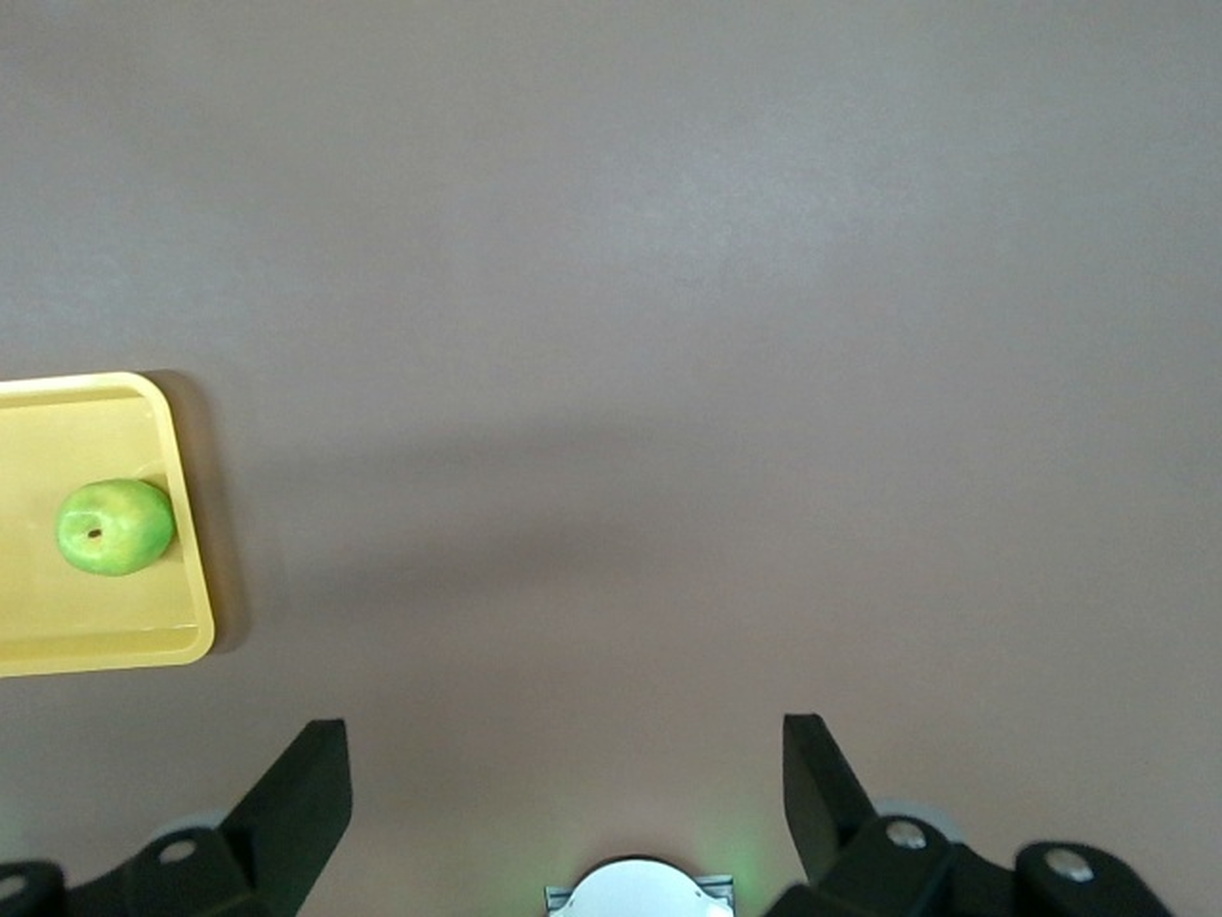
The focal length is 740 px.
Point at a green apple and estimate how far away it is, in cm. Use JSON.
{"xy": [117, 524], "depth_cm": 59.4}
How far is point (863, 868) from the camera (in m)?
0.098
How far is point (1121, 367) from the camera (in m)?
0.607
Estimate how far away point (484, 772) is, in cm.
70.8
